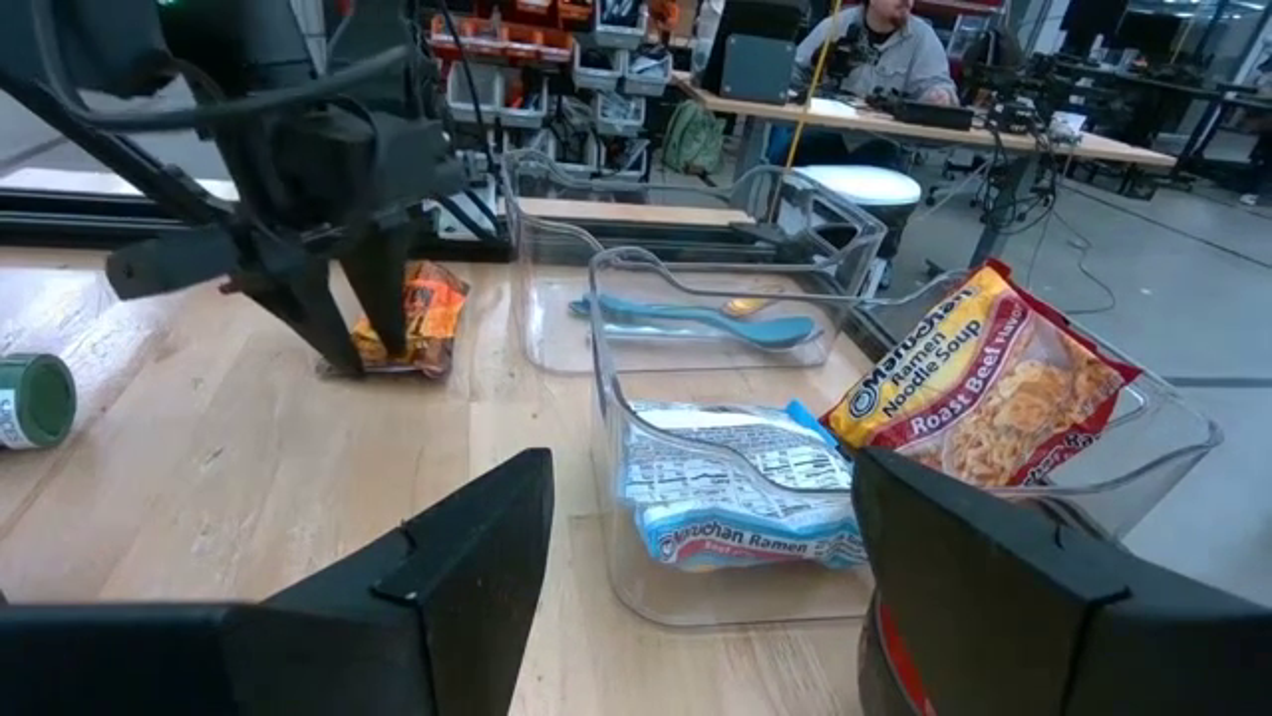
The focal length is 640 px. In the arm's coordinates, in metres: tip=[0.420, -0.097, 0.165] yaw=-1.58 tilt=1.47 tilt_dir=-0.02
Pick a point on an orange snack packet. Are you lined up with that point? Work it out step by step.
Orange snack packet: at (986, 398)
Going straight down, the gripper lands: below the image
Error right in the image ≈ 0.174 m
Error up in the image ≈ 0.192 m
Image right, in the arm's axes = (cos(yaw), sin(yaw)) = (cos(-1.58), sin(-1.58)) = (-0.009, -1.000)
Image up, in the arm's axes = (-sin(yaw), cos(yaw)) = (1.000, -0.009)
Move = error right × image right + error up × image up = 0.174 × (-0.009, -1.000) + 0.192 × (1.000, -0.009) = (0.190, -0.176) m
Goal = tip + move = (0.420, -0.097) + (0.190, -0.176) = (0.610, -0.273) m
Distance to move = √(0.190² + (-0.176)²) = 0.259 m
Lined up (within 0.02 m)? 0.259 ≥ 0.02, so no
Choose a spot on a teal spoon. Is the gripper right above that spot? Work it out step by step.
Teal spoon: at (776, 335)
Going straight down, the gripper lands: below the image
Error right in the image ≈ 0.106 m
Error up in the image ≈ 0.353 m
Image right, in the arm's axes = (cos(yaw), sin(yaw)) = (cos(-1.58), sin(-1.58)) = (-0.009, -1.000)
Image up, in the arm's axes = (-sin(yaw), cos(yaw)) = (1.000, -0.009)
Move = error right × image right + error up × image up = 0.106 × (-0.009, -1.000) + 0.353 × (1.000, -0.009) = (0.352, -0.109) m
Goal = tip + move = (0.420, -0.097) + (0.352, -0.109) = (0.772, -0.206) m
Distance to move = √(0.352² + (-0.109)²) = 0.368 m
Lined up (within 0.02 m)? 0.368 ≥ 0.02, so no
